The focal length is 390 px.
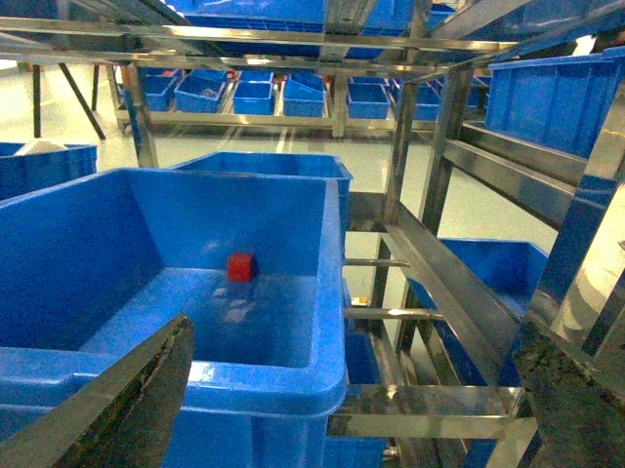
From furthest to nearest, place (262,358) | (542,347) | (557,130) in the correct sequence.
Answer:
1. (557,130)
2. (262,358)
3. (542,347)

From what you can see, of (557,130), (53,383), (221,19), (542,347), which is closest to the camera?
(542,347)

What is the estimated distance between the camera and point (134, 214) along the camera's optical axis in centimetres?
63.9

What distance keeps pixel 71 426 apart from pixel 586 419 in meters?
0.094

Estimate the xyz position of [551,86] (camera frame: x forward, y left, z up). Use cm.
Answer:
(77.1, -45.0, 31.2)

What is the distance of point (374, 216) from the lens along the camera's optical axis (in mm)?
1089

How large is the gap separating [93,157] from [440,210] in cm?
91.6

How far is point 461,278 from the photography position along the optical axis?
0.632 m

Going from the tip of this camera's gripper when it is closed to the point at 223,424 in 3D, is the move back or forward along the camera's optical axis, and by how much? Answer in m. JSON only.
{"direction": "forward", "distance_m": 0.091}

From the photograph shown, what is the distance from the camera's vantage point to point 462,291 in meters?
0.623

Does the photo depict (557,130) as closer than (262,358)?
No

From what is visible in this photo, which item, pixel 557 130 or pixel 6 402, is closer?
pixel 6 402

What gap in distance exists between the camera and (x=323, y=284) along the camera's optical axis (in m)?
0.263

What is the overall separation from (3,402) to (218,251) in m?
0.493

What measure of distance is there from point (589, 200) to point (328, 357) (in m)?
0.248

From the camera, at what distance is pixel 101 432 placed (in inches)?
2.52

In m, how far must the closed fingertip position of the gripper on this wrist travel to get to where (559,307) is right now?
0.306

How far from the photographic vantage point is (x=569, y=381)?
8.1cm

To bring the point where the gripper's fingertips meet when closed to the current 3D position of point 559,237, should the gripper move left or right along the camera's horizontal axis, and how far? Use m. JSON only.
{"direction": "right", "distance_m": 0.193}

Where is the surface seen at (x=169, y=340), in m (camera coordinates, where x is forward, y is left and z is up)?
(0.084, 0.033, -0.021)

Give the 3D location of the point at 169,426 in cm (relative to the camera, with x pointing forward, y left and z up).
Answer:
(8.8, 3.4, -4.1)

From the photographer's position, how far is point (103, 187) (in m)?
0.570

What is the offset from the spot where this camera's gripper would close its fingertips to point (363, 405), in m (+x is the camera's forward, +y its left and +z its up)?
(0.300, -0.033, -0.143)

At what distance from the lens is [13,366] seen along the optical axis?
0.175 meters

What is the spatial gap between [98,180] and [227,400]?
507mm

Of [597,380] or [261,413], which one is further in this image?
[261,413]

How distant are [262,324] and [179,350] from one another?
452 millimetres
